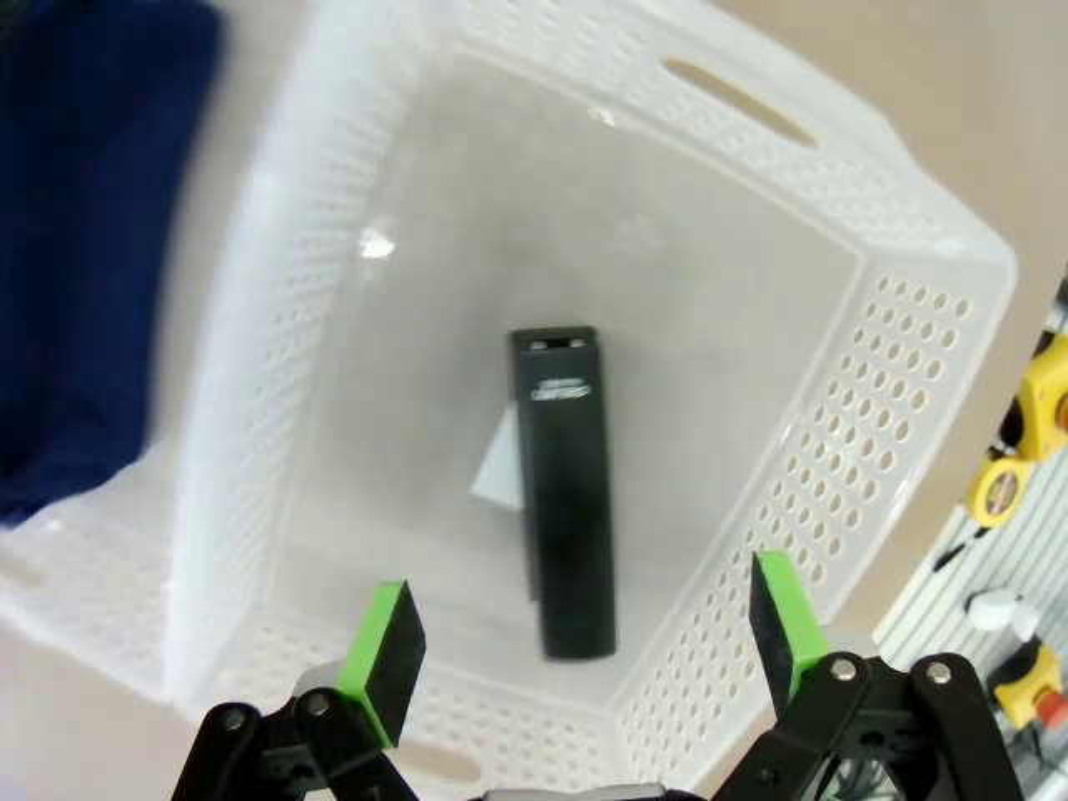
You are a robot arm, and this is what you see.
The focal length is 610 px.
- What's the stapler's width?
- 2.9 cm
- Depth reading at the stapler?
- 19.8 cm or so.
